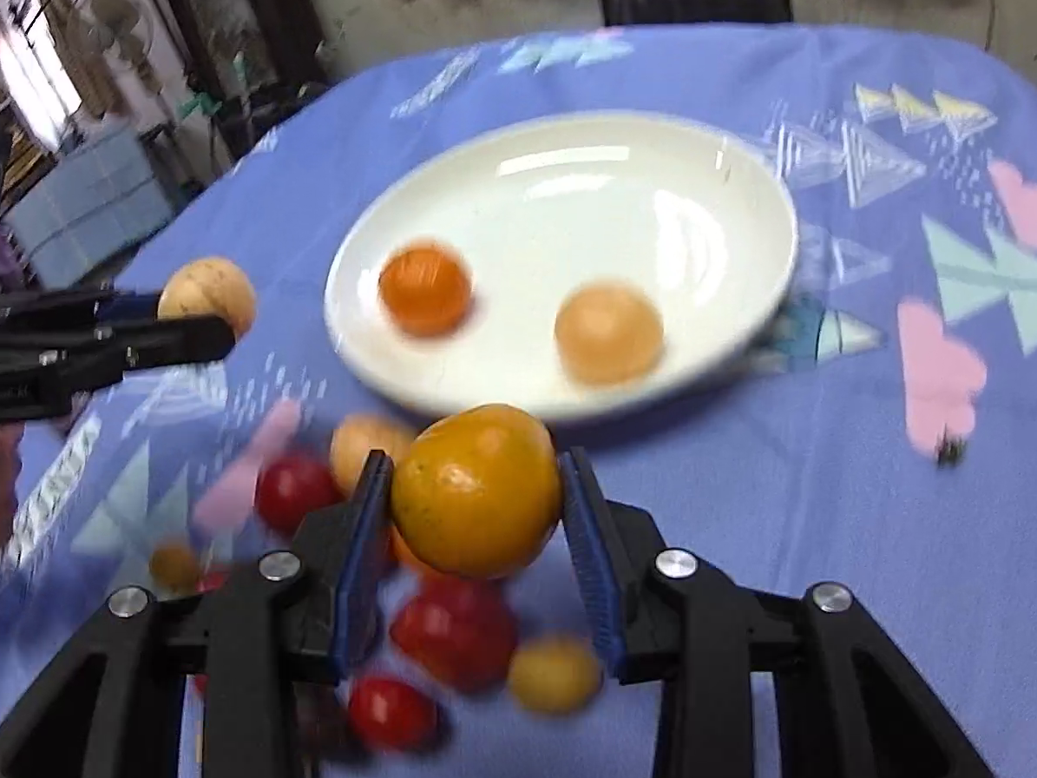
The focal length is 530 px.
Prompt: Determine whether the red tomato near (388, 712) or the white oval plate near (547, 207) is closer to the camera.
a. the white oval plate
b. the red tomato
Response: b.

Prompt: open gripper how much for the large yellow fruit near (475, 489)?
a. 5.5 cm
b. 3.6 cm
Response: b.

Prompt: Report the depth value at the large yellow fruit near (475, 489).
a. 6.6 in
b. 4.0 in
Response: b.

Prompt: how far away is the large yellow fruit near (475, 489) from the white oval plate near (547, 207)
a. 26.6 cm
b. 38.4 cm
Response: a.

